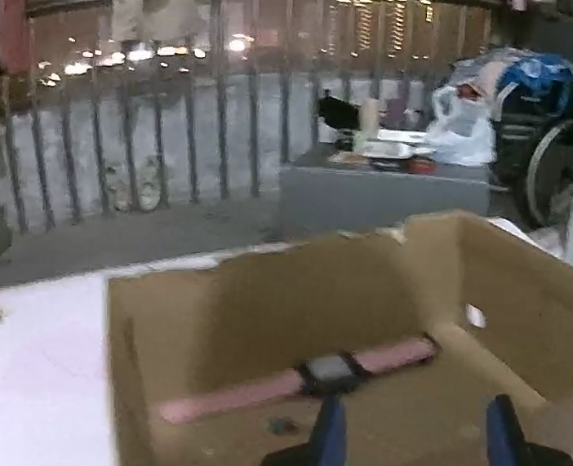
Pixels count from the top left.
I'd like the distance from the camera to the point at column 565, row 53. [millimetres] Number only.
1882

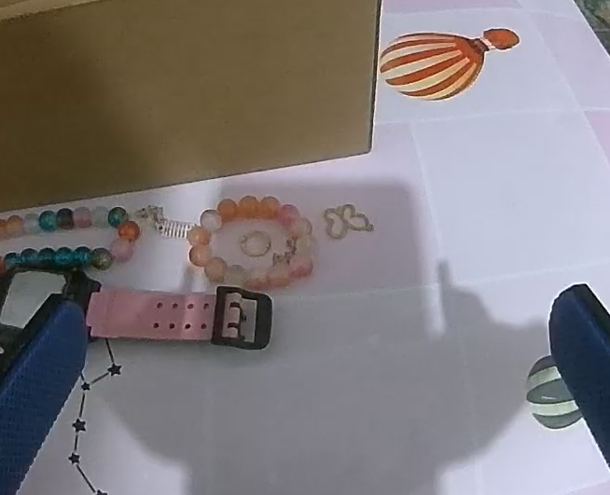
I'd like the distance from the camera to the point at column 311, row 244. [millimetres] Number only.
255

